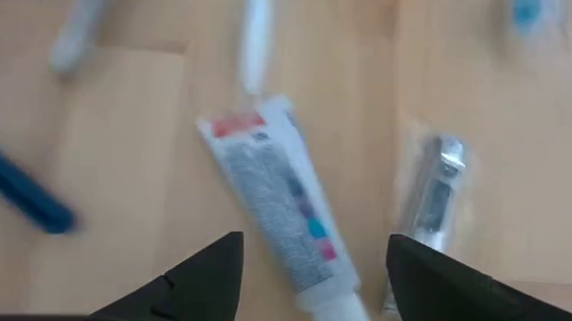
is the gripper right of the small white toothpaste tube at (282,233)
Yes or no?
Yes
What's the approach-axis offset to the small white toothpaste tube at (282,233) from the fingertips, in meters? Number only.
0.015
